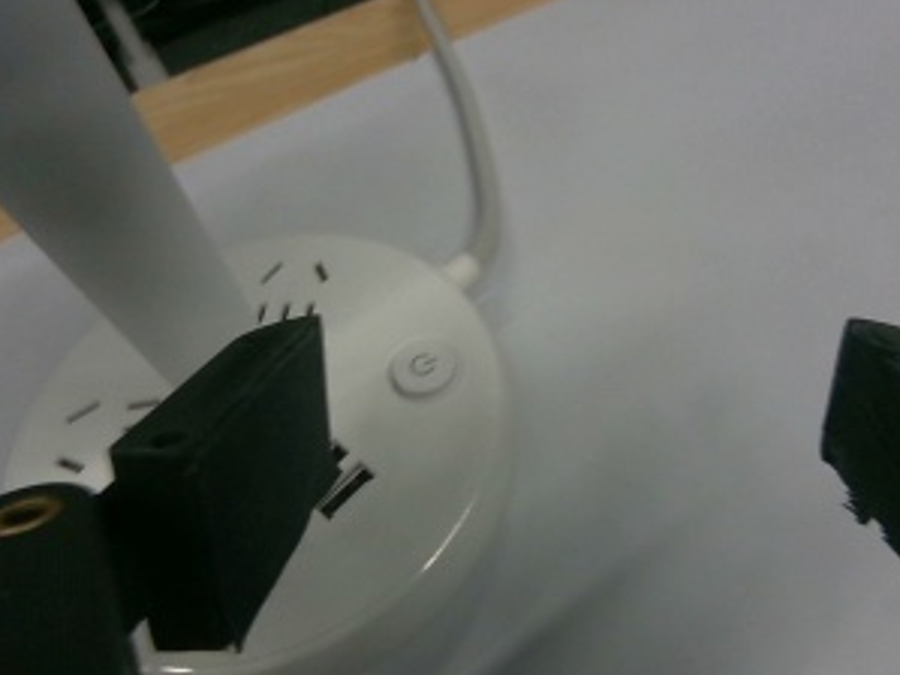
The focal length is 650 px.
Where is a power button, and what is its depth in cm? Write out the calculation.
Position in the image: (422, 369)
Opposite edges: (392, 369), (456, 369)
Apparent span = 456 - 392 = 64 px
Real span ≈ 1.5 cm
Depth = focal length * real span / apparent span = 650 * 1.5 / 64 = 15.2 cm
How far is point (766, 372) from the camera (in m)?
0.18
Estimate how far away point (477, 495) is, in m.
0.14
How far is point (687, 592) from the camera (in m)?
0.15
